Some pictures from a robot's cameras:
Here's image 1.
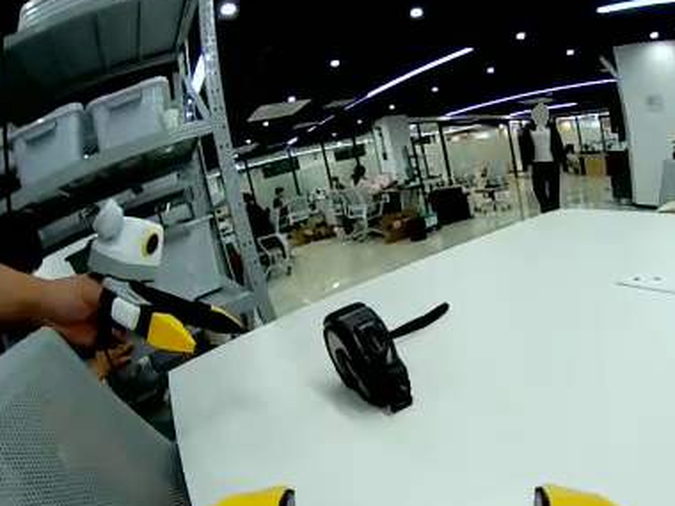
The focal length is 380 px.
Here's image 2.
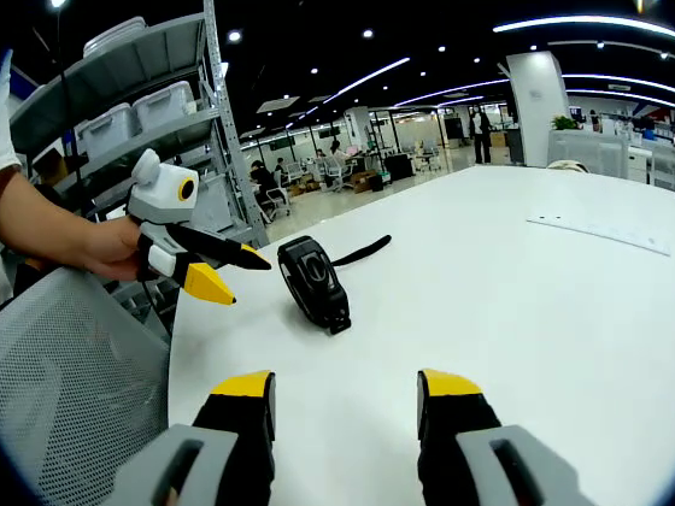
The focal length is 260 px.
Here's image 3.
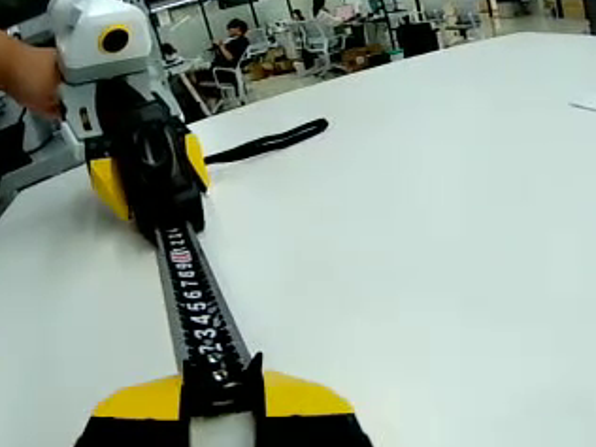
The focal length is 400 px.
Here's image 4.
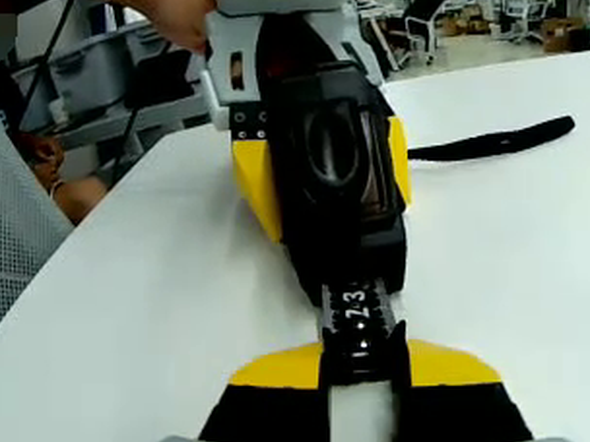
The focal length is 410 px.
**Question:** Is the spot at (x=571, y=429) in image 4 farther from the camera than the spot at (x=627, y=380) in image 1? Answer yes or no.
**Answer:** no

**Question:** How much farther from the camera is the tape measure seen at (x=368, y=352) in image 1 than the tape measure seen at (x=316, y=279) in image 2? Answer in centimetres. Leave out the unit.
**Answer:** 7.1

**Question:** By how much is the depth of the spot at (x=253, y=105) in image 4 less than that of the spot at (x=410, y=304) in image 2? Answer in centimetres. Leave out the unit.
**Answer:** 5.9

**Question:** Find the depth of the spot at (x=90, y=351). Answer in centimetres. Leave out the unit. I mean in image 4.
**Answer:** 16.6

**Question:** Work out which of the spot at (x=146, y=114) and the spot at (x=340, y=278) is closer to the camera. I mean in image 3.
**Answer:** spot at (x=340, y=278)

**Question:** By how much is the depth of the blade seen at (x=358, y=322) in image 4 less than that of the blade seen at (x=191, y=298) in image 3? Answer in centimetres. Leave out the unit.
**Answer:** 2.9

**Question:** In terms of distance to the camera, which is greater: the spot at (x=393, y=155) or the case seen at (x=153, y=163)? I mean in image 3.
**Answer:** spot at (x=393, y=155)

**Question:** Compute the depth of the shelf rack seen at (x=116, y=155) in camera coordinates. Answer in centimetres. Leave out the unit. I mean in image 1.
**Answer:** 89.9

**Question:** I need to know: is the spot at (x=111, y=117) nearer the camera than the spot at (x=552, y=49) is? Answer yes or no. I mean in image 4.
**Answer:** yes

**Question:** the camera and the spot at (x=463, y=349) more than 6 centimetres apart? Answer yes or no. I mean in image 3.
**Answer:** yes

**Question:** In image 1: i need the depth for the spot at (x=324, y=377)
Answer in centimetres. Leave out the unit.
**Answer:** 41.1

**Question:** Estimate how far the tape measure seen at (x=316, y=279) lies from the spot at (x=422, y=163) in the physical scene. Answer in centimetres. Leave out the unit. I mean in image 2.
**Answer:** 532.8

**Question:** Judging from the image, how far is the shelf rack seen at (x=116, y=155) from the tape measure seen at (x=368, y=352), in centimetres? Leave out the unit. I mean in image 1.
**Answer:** 95.3

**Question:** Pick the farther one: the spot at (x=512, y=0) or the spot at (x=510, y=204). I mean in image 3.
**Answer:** spot at (x=512, y=0)

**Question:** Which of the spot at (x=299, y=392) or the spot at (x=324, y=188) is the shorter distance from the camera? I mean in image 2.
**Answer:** spot at (x=299, y=392)

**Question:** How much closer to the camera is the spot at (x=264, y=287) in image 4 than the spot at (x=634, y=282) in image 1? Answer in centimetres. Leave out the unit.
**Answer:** 22.2

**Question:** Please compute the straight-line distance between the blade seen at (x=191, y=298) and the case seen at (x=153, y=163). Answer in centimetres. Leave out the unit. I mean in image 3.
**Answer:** 10.7

